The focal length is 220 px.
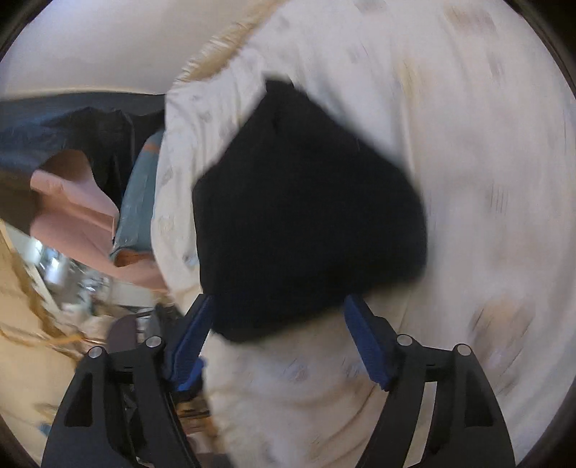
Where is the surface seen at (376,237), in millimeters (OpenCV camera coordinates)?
(67, 0, 142)

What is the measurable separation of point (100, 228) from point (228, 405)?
729 millimetres

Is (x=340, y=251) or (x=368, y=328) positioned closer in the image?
(x=368, y=328)

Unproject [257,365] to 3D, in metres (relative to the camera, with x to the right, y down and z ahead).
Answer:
(-0.026, 0.160, 0.240)

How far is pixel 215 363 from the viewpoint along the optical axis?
0.325 m

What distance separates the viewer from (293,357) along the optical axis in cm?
20.1

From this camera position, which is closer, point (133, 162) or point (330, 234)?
point (330, 234)

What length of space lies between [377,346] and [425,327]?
76mm

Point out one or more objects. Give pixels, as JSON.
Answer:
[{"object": "pink garment", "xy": [72, 208]}, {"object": "bedsheet", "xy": [468, 180]}]

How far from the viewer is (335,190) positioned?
16.8 cm

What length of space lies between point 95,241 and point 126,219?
11.82 inches

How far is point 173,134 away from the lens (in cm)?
63.1

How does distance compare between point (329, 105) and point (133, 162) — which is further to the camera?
point (133, 162)

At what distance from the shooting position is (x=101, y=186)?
0.674 meters

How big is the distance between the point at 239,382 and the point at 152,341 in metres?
0.256

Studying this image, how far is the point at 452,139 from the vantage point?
0.363 ft

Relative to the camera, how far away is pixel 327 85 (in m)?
0.220

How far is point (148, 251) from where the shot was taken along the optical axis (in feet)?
1.616
